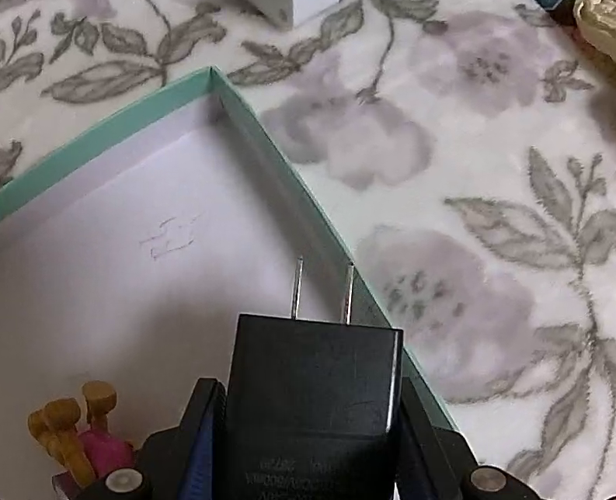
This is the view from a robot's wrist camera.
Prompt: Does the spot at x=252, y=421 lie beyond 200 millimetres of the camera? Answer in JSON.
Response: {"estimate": false}

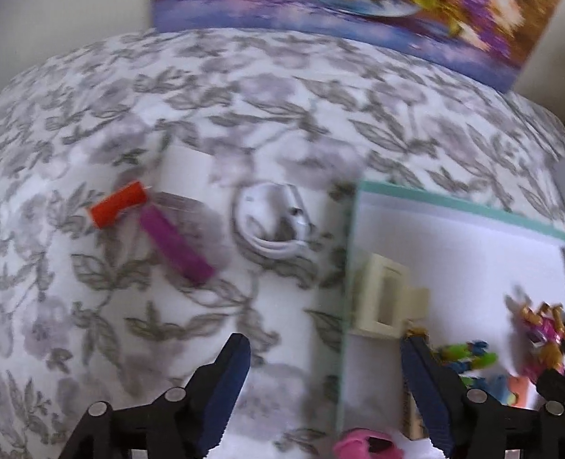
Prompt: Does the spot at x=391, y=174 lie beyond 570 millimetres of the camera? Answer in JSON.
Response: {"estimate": false}

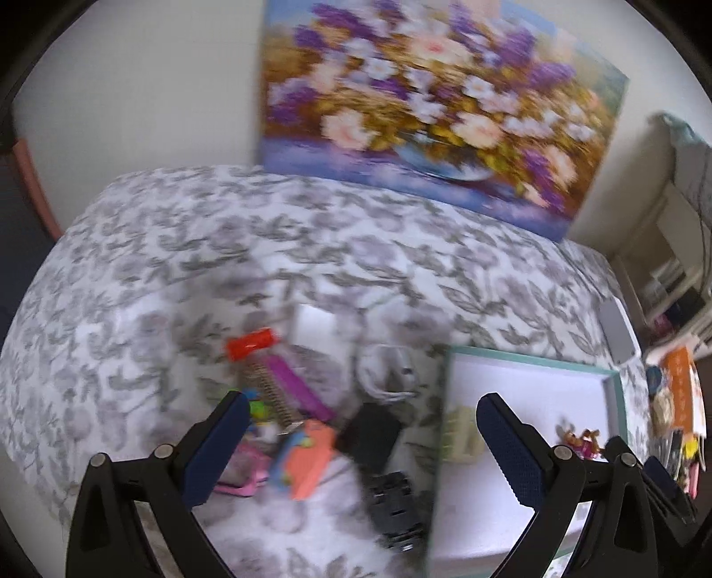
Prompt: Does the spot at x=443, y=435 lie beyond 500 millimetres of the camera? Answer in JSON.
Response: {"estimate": false}

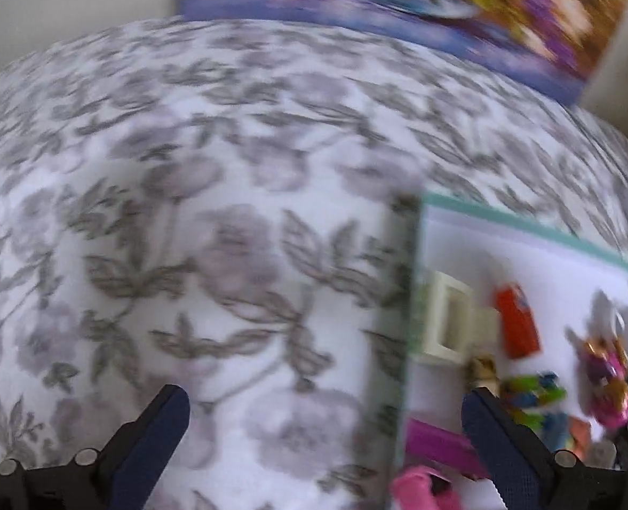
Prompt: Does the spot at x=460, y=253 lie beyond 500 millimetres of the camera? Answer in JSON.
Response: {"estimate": false}

